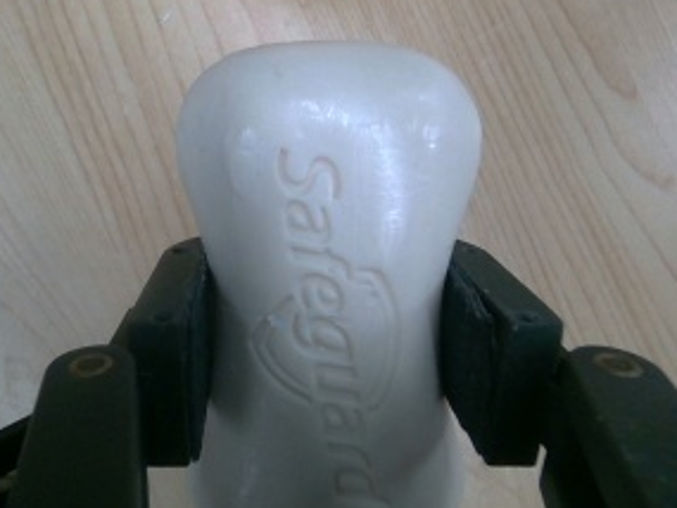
Question: the camera and the point at [317, 499] less than 34 millimetres apart?
Answer: No

Question: the camera and the point at [238, 145] less than 100 millimetres apart?
Answer: Yes

Question: the camera and the point at [231, 110] less than 110 millimetres apart?
Answer: Yes

Question: the camera and the point at [345, 381] less than 40 millimetres apart?
Answer: No

Question: the camera and the point at [668, 402] less than 100 millimetres apart?
Answer: Yes

Question: the camera and the point at [8, 447] less than 100 millimetres apart?
Answer: Yes

Question: What's the camera depth reading for the point at [464, 115], in mm? Roughly is fine. Write numbers in words.
Answer: Seventy-five millimetres

Question: What distance separates the point at [345, 381] from the point at [668, 402], in mm? Roughly is fine. Write numbers in words.
Answer: Thirty-eight millimetres

